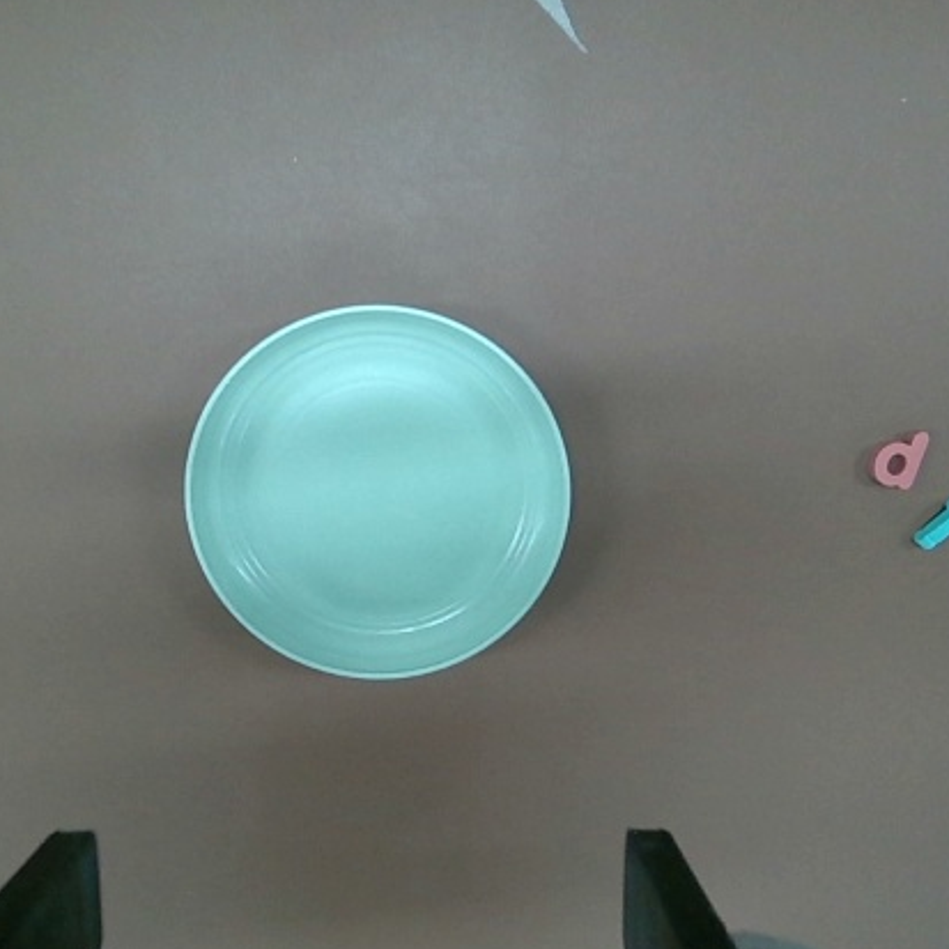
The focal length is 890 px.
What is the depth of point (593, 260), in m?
0.454
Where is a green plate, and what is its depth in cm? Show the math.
Position in the image: (380, 481)
Endpoints: (187, 491), (568, 491)
Size in the image = 568 - 187 = 381 px
Real size ~ 19.6 cm
Depth = focal length * real size / size in the image = 890 * 19.6 / 381 = 45.8 cm
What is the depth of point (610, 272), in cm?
45.5
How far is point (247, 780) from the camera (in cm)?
52.4
